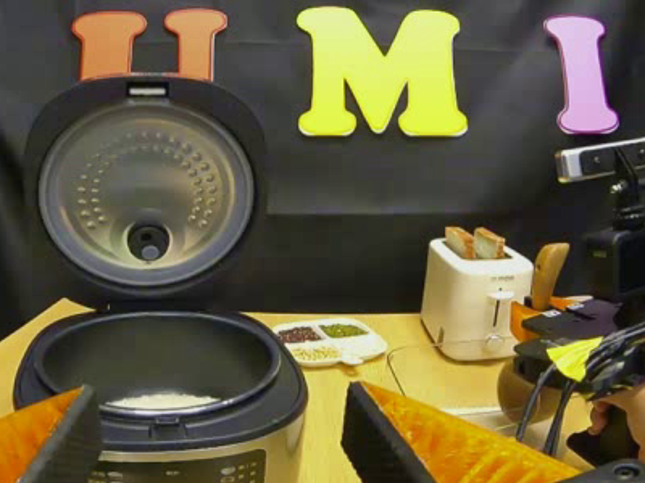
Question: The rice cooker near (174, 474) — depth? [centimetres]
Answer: 29.3 centimeters

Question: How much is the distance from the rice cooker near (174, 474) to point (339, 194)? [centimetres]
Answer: 73.7 centimeters

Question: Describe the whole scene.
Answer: A light wooden table stands in front of a black cloth backdrop with large colourful letters on it. On the table are an open rice cooker, a divided dish of beans or grains, and a white toaster holding slices of bread. Orange and black gripper fingers reach in from the bottom, and more robotic equipment with cables is on the right.

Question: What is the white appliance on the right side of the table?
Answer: A toaster with bread in it

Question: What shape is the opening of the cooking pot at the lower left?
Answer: Round

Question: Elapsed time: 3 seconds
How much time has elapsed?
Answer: 3 seconds have elapsed.

